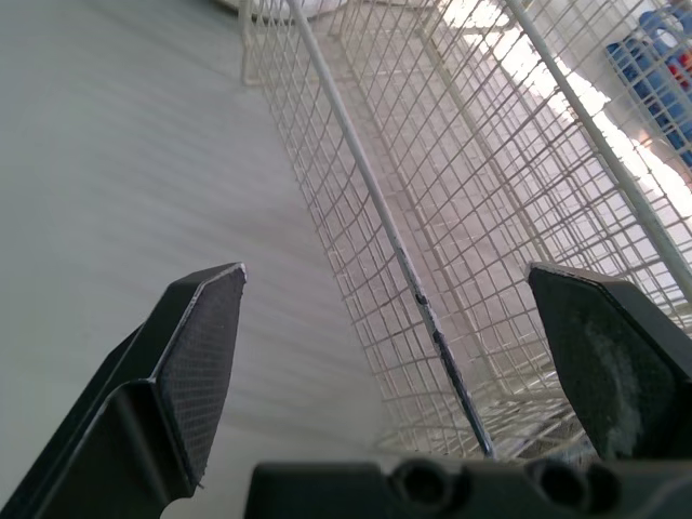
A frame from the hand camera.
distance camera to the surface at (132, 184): 24.3 cm
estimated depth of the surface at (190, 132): 26.8 cm
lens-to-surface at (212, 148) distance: 26.8 cm
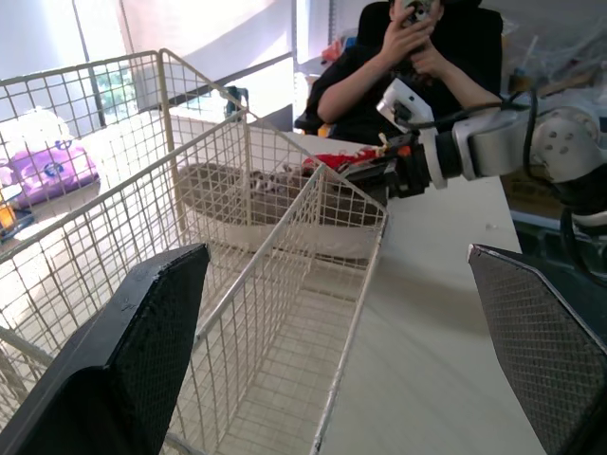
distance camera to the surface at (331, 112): 113.0 cm
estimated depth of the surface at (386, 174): 39.1 cm
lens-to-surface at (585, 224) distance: 37.5 cm
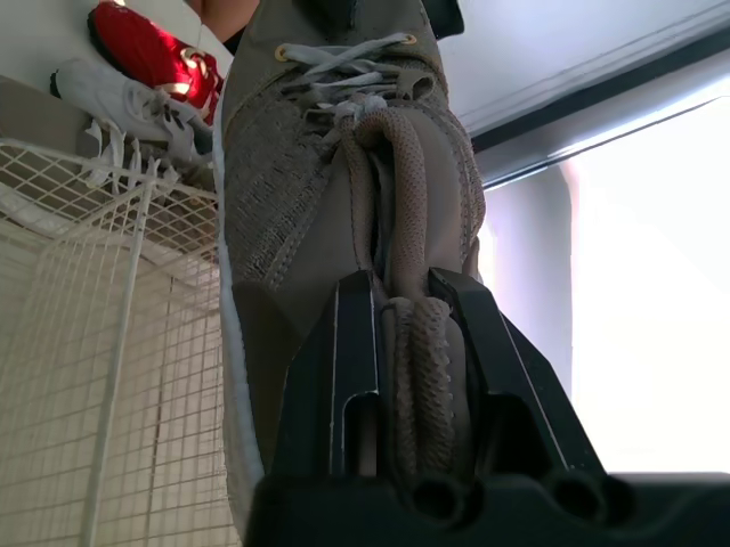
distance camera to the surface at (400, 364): 7.1 cm
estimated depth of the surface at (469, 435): 6.6 cm
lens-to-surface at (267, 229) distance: 11.5 cm
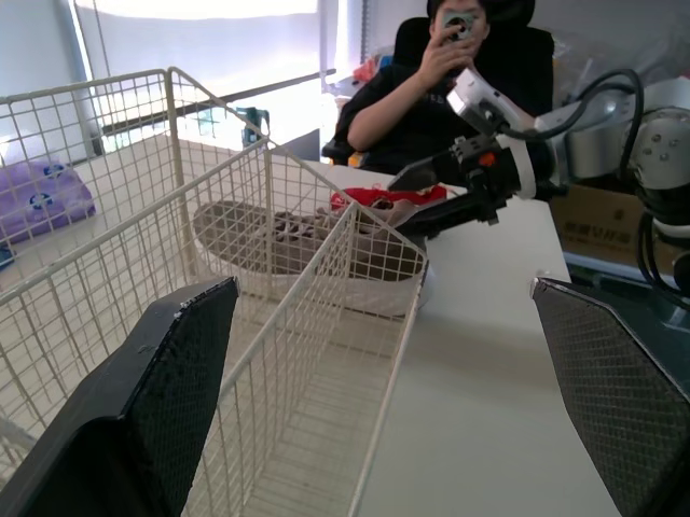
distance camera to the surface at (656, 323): 6.8 cm
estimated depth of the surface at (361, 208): 31.5 cm
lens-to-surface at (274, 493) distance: 28.4 cm
